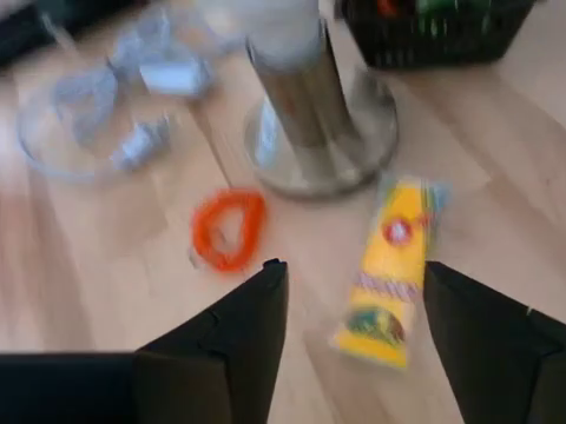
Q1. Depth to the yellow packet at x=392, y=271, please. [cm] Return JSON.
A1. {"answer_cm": 17.6}

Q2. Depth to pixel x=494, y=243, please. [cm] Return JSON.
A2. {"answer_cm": 18.4}

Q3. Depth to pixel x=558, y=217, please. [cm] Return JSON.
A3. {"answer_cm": 17.9}

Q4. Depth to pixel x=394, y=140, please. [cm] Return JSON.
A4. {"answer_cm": 21.5}

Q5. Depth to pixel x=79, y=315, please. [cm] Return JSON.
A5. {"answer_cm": 24.6}

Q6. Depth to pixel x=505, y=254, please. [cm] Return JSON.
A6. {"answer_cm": 18.0}

